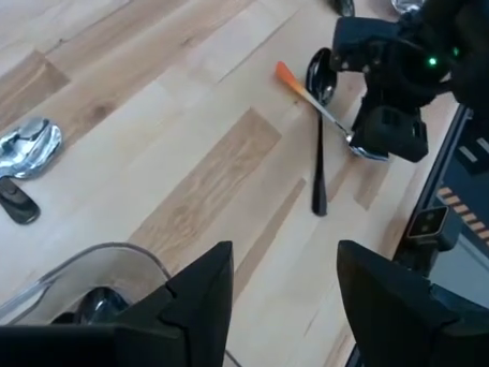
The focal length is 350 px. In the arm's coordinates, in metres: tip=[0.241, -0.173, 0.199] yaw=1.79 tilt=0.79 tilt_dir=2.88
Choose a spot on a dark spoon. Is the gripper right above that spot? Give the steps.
Dark spoon: pixel (20, 207)
Where the gripper would land: (160, 293)
Gap right in the picture ≈ -0.112 m
Gap up in the picture ≈ 0.060 m
Picture right, in the arm's axes = (cos(yaw), sin(yaw)) = (cos(1.79), sin(1.79)) = (-0.217, 0.976)
Picture up, in the arm's axes = (-sin(yaw), cos(yaw)) = (-0.976, -0.217)
Move = gap right × picture right + gap up × picture up = -0.112 × (-0.217, 0.976) + 0.060 × (-0.976, -0.217) = (-0.034, -0.122) m
Target = tip + move = (0.241, -0.173) + (-0.034, -0.122) = (0.207, -0.295) m
Length of the move = √((-0.034)² + (-0.122)²) = 0.127 m
Lined up (within 0.02 m)? 0.127 ≥ 0.02, so no
